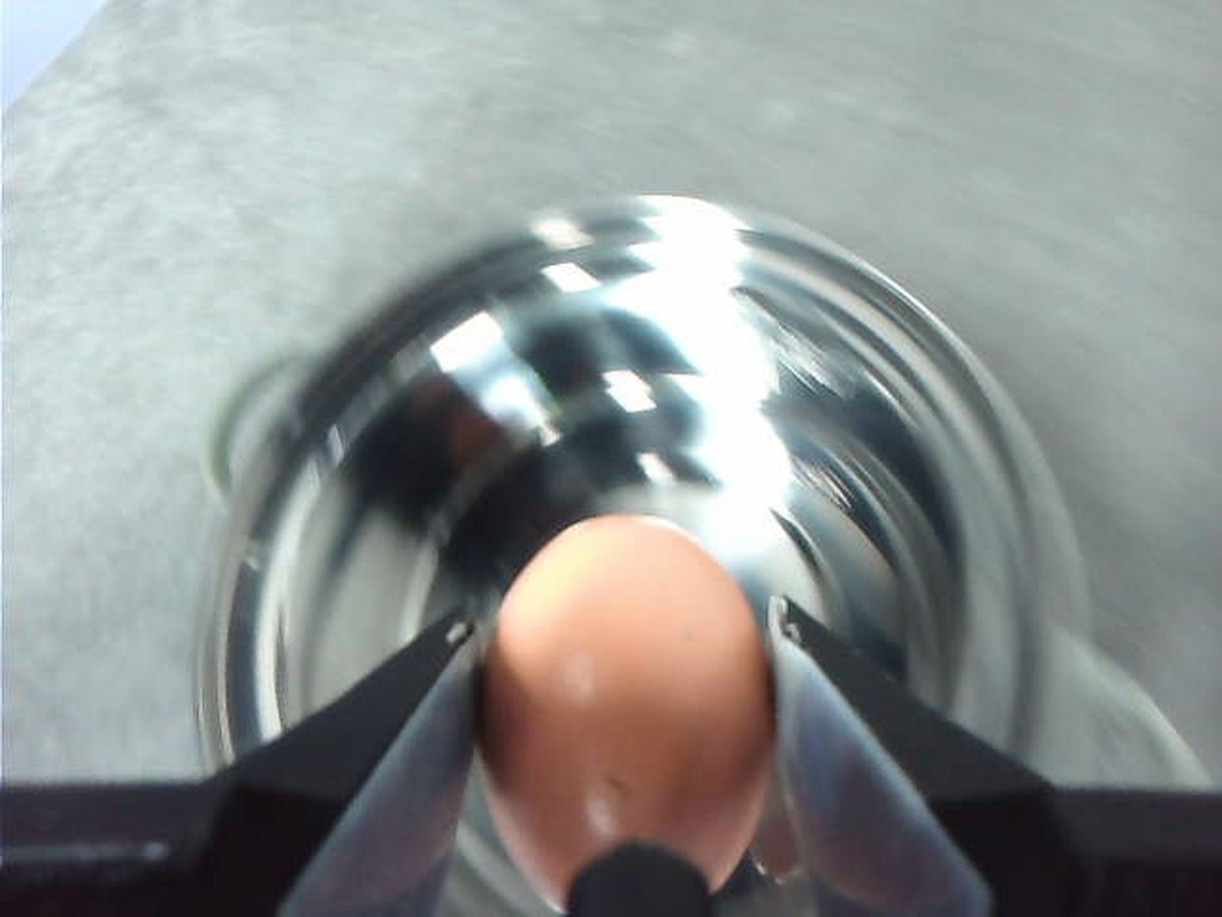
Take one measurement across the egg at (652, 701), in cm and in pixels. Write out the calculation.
Real size ≈ 4.0 cm
Edges: (480, 721), (770, 689)
Size in the image = √((770 − 480)² + (721 − 689)²) = 292 px
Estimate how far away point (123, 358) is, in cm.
49.7
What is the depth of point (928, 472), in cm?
24.9
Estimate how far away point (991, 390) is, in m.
0.23
